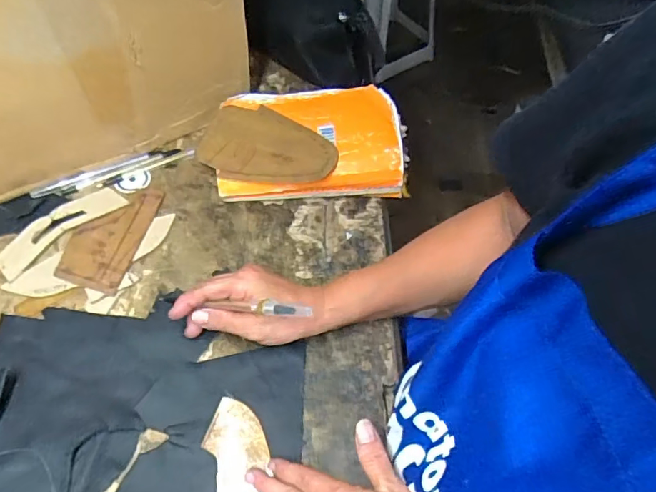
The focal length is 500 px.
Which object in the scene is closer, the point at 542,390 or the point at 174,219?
the point at 542,390

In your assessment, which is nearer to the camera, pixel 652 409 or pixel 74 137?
pixel 652 409

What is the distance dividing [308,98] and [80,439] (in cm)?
41.6

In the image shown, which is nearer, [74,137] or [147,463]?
[147,463]

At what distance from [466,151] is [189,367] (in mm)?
1517

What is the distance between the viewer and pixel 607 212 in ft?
0.78

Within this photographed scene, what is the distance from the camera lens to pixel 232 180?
1.776ft

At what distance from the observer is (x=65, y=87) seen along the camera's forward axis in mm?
476

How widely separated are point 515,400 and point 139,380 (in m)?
0.31

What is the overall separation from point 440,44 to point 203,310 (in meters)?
1.78

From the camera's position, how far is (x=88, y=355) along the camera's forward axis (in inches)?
17.34

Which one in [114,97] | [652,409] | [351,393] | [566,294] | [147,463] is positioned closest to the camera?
[652,409]

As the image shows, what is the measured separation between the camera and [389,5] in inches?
68.24

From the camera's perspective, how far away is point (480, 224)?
435mm

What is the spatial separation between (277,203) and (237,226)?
0.05 metres

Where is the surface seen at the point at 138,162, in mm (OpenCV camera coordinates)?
(-220, -97, 582)

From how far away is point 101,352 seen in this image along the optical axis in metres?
0.44

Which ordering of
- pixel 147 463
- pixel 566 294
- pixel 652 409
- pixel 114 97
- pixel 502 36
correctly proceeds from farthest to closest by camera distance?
pixel 502 36 → pixel 114 97 → pixel 147 463 → pixel 566 294 → pixel 652 409

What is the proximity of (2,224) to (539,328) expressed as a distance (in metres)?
0.53

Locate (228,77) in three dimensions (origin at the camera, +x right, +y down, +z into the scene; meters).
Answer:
(-0.119, -0.201, 0.599)

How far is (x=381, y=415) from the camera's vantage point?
0.43 metres

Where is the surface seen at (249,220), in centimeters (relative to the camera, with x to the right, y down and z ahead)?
(-8.5, -2.7, 54.3)

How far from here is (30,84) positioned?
17.89 inches
